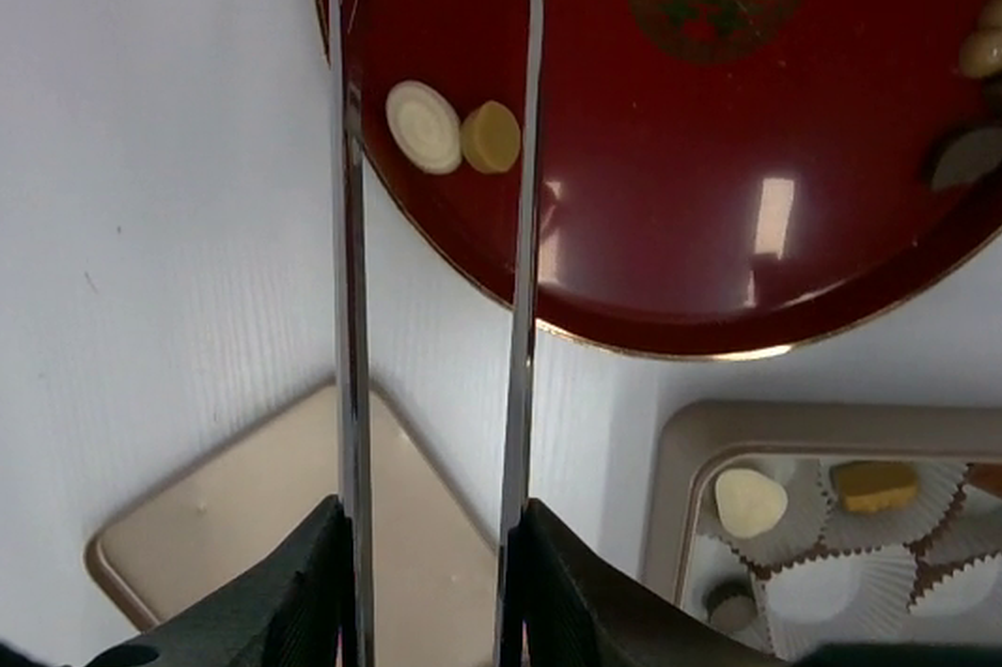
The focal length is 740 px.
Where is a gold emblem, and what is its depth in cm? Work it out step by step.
Pixel: (704, 15)
Edges: (636, 16), (790, 16)
Apparent span = 790 - 636 = 154 px
Physical span ≈ 5.9 cm
Depth = focal length · physical span / apparent span = 740 · 5.9 / 154 = 28.4 cm
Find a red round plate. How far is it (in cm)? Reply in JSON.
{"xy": [741, 128], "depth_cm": 29.4}
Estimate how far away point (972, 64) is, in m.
0.277
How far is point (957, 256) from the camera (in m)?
0.289
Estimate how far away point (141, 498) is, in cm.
37.5
